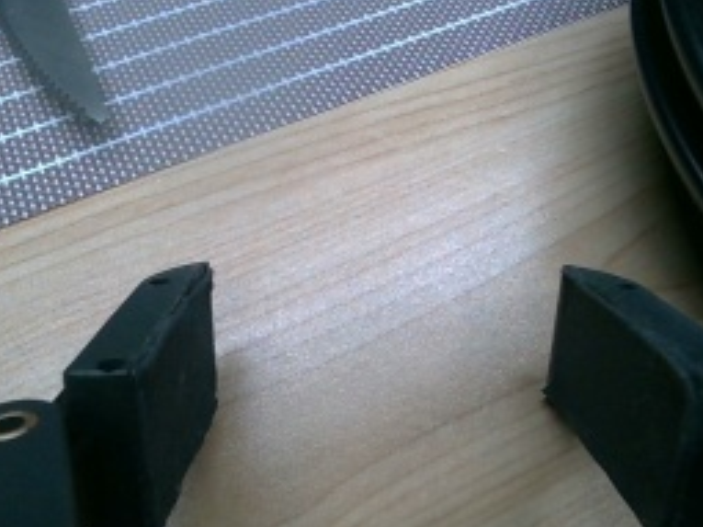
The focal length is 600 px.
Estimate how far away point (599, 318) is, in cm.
7.9
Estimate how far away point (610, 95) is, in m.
0.14
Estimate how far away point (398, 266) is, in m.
0.12
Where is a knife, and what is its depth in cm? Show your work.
Pixel: (31, 17)
Opposite edges: (12, 42), (69, 14)
Size in the image = √((69 − 12)² + (42 − 14)²) = 64 px
Actual size ≈ 1.6 cm
Depth = focal length × actual size ÷ size in the image = 600 × 1.6 ÷ 64 = 15.0 cm
